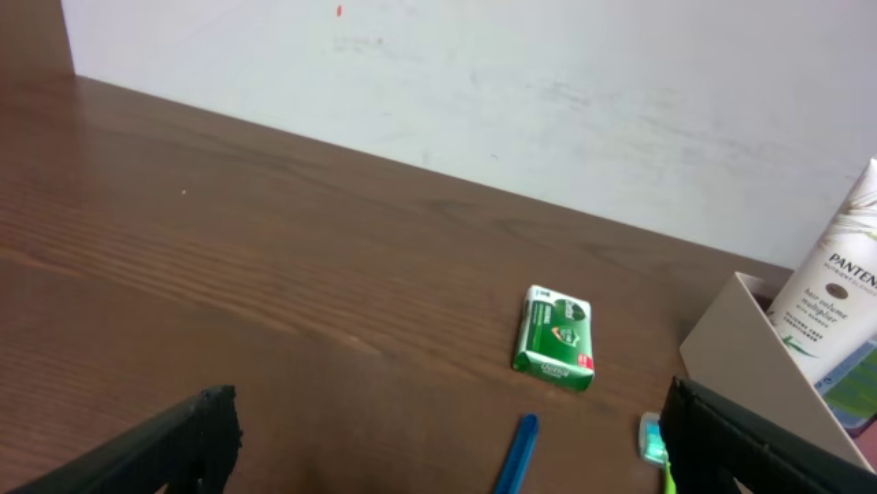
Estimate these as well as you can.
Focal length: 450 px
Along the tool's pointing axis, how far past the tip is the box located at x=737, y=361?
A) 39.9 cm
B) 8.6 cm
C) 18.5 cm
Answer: C)
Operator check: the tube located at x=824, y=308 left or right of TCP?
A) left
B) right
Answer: B)
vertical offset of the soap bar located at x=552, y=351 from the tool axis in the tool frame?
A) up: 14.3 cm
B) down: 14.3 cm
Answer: B)
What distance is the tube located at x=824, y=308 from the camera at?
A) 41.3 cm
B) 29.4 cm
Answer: B)
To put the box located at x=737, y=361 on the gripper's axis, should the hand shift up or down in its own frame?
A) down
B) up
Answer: A)
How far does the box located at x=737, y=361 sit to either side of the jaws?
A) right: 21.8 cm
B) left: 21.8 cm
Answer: A)
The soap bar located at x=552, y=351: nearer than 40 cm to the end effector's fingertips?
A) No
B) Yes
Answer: B)
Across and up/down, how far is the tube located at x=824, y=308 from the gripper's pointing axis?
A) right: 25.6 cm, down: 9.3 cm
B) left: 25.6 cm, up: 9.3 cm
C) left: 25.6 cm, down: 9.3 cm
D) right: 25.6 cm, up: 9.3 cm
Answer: A)
